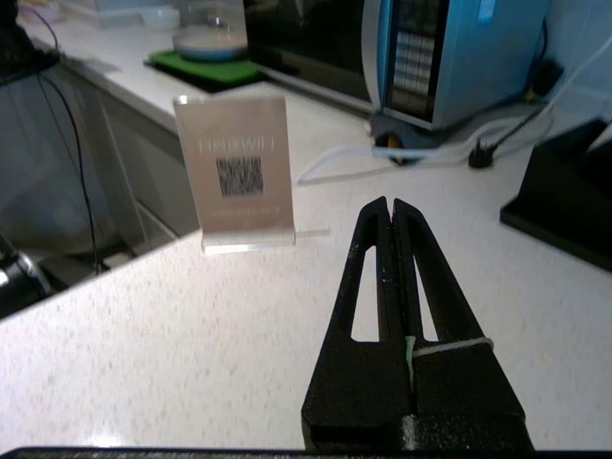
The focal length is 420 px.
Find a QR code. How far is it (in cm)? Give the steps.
Pixel: (239, 169)
Endpoints: (219, 178), (262, 175)
Span in the image = sqrt((262 - 219)^2 + (178 - 175)^2) = 43 px
Actual span: about 4.2 cm
Depth = focal length * actual span / span in the image = 420 * 4.2 / 43 = 41.0 cm
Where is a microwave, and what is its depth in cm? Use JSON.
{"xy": [422, 61], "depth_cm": 59.5}
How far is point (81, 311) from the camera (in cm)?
37.3
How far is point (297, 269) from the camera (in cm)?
42.5
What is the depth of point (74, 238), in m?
1.528
